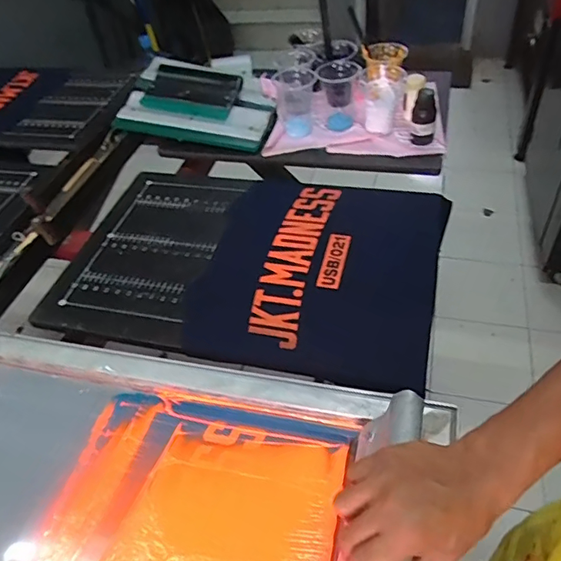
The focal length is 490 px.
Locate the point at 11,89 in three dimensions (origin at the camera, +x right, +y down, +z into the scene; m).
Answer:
(-0.713, -0.507, 1.303)

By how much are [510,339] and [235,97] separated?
1.107 m

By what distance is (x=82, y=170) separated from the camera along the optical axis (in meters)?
0.978

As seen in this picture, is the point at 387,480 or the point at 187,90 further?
the point at 187,90

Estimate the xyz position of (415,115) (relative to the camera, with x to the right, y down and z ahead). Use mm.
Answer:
(246, -301, 895)

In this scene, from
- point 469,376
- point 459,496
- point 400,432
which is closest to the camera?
point 459,496

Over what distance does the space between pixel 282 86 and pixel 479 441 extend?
0.854 metres

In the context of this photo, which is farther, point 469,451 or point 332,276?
point 332,276

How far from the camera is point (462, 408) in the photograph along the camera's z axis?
1.408m

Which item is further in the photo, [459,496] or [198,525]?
[198,525]

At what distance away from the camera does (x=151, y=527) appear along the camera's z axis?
20.60 inches

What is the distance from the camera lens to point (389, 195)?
0.856 metres

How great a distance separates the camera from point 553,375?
397 mm

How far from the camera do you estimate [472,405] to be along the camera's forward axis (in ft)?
4.592

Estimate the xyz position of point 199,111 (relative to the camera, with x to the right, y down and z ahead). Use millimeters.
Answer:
(-168, -351, 1025)

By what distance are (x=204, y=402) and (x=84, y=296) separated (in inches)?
11.59

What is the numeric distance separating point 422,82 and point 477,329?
88.2cm

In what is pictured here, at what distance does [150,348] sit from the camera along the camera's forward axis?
697mm

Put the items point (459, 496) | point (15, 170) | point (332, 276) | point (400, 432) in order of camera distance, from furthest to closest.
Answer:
1. point (15, 170)
2. point (332, 276)
3. point (400, 432)
4. point (459, 496)

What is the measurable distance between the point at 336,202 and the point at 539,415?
0.539 m

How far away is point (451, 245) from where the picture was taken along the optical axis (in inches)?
68.06

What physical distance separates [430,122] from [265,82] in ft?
1.245

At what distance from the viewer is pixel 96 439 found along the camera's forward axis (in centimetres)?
59.4
